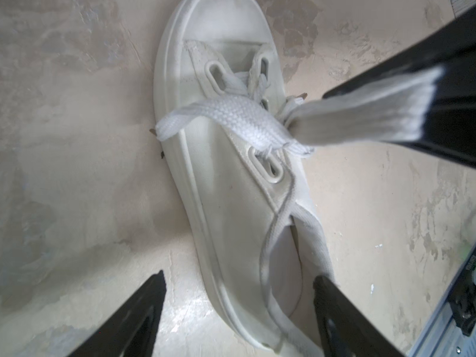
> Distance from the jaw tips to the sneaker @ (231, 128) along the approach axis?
1.1 in
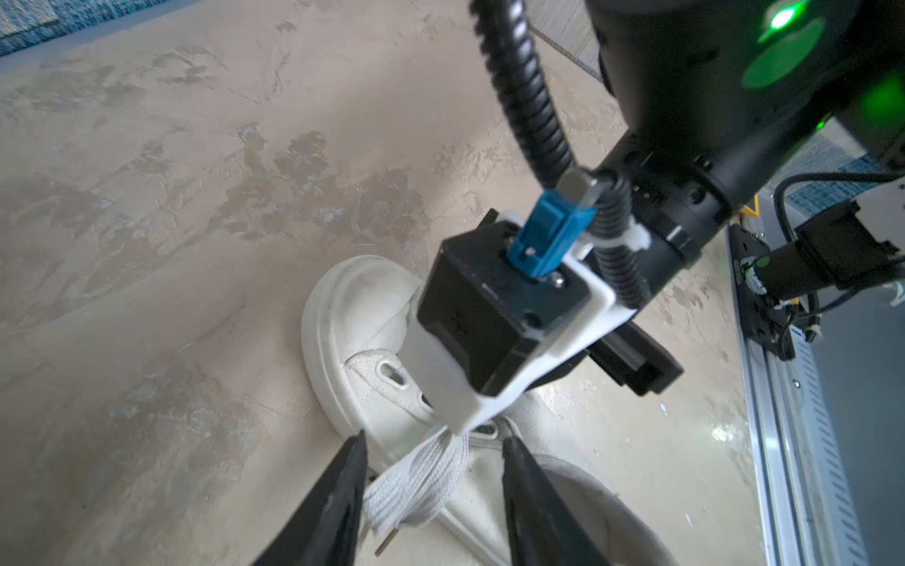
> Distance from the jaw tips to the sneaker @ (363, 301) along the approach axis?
4.1 in
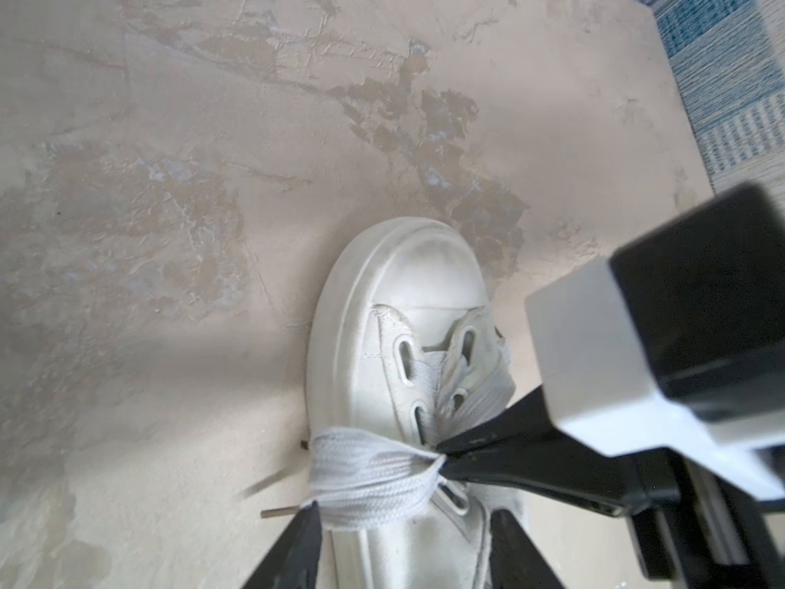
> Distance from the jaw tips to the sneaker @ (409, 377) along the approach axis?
3.4 in
